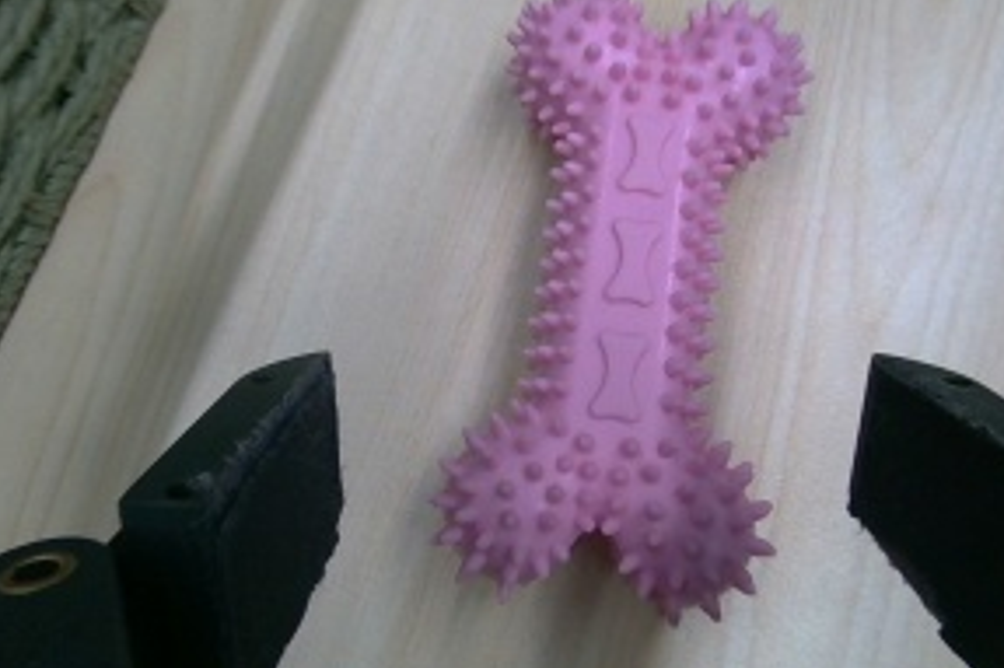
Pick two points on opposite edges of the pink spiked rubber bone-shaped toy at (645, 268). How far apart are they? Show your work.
True size ≈ 9.4 cm
Endpoints: (604, 532), (683, 31)
Size in the image = √((683 − 604)² + (532 − 31)²) = 507 px
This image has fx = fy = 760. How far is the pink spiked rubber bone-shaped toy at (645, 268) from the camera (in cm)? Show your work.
Depth = focal length × true size ÷ size in the image = 760 × 9.4 ÷ 507 = 14.1 cm
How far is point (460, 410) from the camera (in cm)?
15.7
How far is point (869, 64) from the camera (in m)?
0.171
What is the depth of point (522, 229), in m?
0.164
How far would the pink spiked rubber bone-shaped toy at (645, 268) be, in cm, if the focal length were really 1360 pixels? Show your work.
Depth = focal length × true size ÷ size in the image = 1360 × 9.4 ÷ 507 = 25.2 cm
